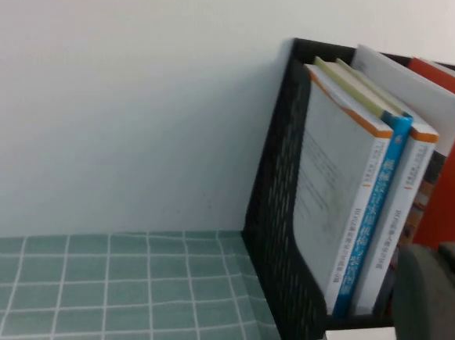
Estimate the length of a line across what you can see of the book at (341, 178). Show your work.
True size ~ 20.3 cm
Edges: (330, 312), (349, 97)
Apparent size = sqrt((349 - 330)**2 + (312 - 97)**2) = 216 px
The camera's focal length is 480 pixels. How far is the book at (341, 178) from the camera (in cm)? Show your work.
Distance = focal length * true size / apparent size = 480 * 20.3 / 216 = 45.1 cm
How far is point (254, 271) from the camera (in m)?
0.63
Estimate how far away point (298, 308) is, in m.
0.50
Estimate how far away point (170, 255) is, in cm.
62.6
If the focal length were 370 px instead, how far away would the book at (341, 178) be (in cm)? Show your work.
Distance = focal length * true size / apparent size = 370 * 20.3 / 216 = 34.8 cm
